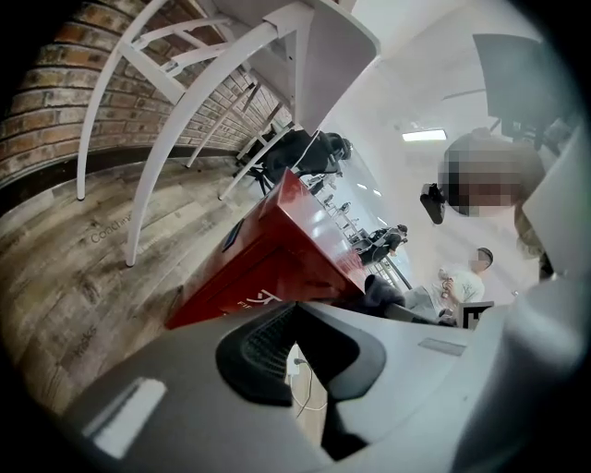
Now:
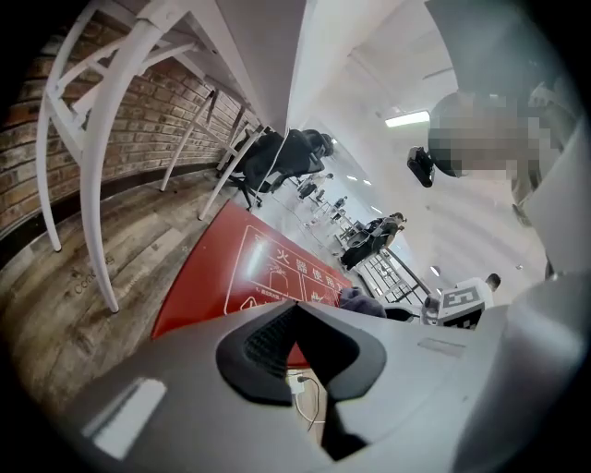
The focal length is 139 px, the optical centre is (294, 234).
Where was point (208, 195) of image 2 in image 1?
[228, 179]
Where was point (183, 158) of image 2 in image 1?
[210, 141]
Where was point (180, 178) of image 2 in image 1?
[204, 160]
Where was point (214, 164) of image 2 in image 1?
[235, 153]
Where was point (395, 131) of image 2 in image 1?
[410, 146]
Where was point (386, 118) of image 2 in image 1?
[403, 132]
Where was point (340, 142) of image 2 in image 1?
[355, 149]
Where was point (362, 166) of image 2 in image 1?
[374, 176]
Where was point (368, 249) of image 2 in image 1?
[369, 258]
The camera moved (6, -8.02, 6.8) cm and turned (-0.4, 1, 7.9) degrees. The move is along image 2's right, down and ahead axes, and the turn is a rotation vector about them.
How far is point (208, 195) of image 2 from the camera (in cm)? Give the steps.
Match in image 1: (228, 179)
Lens distortion: too large to triangulate
Depth ≈ 110.9 cm
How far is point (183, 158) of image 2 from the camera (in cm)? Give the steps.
Match in image 1: (210, 141)
Lens distortion: too large to triangulate
Depth ≈ 88.6 cm
